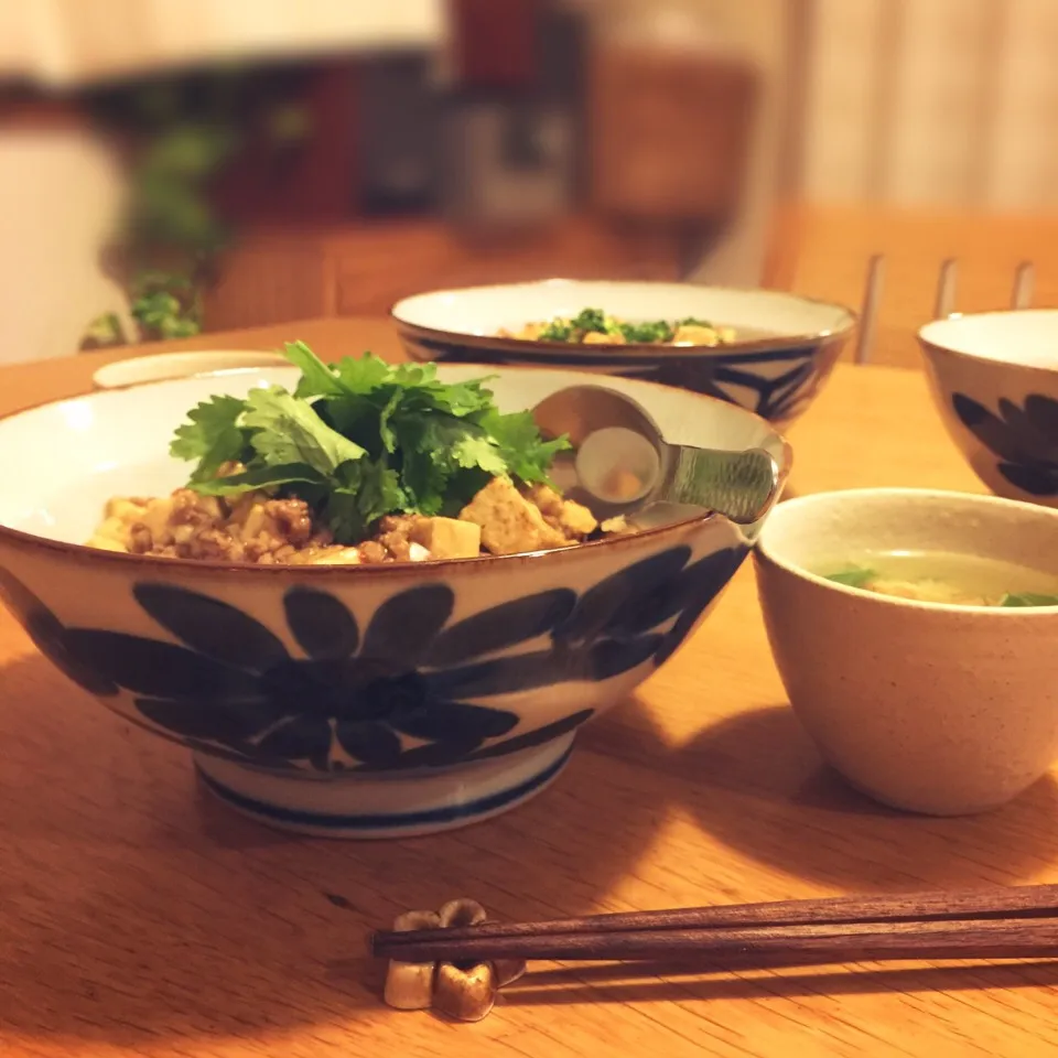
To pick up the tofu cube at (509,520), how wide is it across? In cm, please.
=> Roughly 1.8 cm.
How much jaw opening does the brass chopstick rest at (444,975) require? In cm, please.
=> 3.2 cm or so.
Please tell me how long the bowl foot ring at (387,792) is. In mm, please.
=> It's about 92 mm long.
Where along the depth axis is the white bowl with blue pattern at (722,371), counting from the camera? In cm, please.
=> I'd estimate 71.8 cm.
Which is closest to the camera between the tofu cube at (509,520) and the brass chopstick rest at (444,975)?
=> The brass chopstick rest is the nearer one.
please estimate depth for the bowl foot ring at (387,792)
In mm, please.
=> Estimated at 500 mm.
